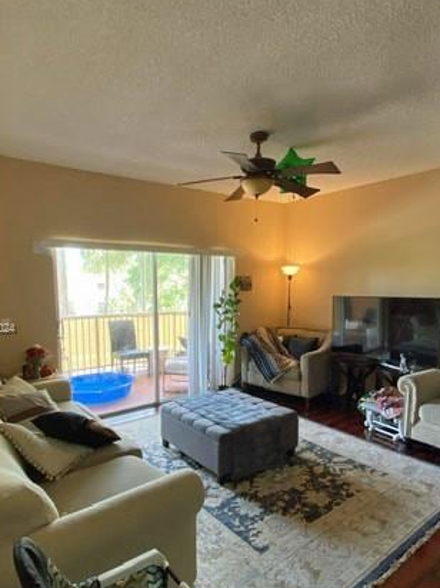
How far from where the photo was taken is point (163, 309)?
16.0 feet

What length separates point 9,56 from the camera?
1.90 m

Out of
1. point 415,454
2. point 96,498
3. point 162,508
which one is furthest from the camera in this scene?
point 415,454

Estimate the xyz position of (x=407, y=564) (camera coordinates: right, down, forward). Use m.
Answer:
(0.98, 1.42, 1.96)

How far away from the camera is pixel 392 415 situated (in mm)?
3396

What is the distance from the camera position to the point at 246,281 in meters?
5.13

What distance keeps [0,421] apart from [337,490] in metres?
2.25

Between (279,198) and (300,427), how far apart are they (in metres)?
2.94

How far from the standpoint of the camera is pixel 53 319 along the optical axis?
3.59 m

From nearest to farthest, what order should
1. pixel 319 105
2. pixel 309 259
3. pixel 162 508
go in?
pixel 162 508 → pixel 319 105 → pixel 309 259

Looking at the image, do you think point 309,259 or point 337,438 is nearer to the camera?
point 337,438

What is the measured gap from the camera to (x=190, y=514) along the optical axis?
1.55 metres

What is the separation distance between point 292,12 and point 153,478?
2.21 metres

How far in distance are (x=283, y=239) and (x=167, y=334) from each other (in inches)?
83.3

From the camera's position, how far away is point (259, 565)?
1.90 metres

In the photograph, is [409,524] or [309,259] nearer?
[409,524]

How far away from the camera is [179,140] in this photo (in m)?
3.06

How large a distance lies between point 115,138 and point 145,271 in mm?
1846

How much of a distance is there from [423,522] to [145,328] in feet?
12.7

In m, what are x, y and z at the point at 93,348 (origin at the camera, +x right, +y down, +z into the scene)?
(-1.70, 0.74, 4.97)

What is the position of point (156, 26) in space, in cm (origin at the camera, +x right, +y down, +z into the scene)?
(-28, -113, 174)

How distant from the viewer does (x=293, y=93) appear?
2.39 m
